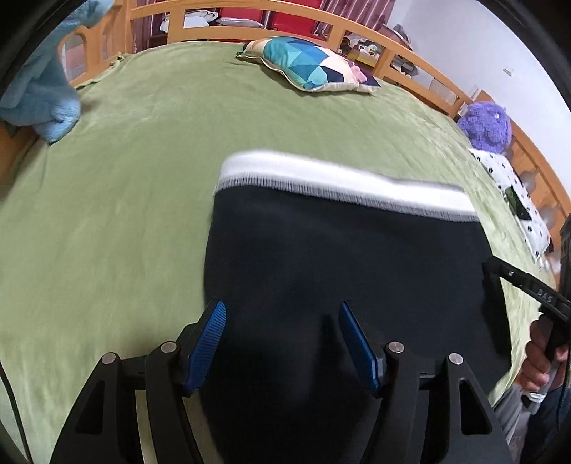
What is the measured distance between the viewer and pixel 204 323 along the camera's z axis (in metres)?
0.09

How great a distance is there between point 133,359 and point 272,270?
0.09 metres

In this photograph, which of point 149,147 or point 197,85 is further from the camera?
point 197,85

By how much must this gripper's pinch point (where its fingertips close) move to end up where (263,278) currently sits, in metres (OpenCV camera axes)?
(-0.011, -0.016, 0.003)

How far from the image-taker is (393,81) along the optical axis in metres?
0.77

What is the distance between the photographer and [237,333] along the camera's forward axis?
12.0 centimetres

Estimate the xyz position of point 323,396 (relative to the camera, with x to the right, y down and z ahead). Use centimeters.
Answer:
(2.4, 8.4, 10.3)

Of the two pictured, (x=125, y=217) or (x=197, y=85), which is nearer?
(x=125, y=217)

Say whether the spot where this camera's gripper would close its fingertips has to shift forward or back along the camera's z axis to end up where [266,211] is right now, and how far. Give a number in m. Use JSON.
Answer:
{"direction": "forward", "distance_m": 0.023}

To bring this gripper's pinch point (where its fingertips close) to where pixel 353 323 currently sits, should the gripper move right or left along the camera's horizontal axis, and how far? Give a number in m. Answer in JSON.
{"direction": "right", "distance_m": 0.032}

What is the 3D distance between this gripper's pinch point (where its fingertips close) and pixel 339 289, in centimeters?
3.8

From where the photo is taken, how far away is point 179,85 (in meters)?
0.34

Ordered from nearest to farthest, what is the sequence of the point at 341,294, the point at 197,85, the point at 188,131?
the point at 341,294, the point at 188,131, the point at 197,85

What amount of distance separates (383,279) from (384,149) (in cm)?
32.7

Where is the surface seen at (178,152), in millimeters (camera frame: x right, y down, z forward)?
(-130, -120, 234)

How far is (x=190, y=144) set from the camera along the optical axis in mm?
245

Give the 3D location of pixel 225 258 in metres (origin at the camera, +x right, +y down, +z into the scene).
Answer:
(-0.038, 0.007, 0.144)

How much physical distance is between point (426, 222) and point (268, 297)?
15.7 centimetres

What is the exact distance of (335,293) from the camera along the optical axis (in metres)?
0.13

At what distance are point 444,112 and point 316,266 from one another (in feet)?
5.11

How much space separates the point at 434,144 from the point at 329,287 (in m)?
0.68

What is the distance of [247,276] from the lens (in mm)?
135

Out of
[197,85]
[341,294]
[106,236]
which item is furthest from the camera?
[197,85]

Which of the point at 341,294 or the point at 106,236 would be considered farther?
the point at 106,236

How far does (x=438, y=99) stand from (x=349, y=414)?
1.53m

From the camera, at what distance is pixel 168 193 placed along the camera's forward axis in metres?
0.20

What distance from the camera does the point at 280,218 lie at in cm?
15.2
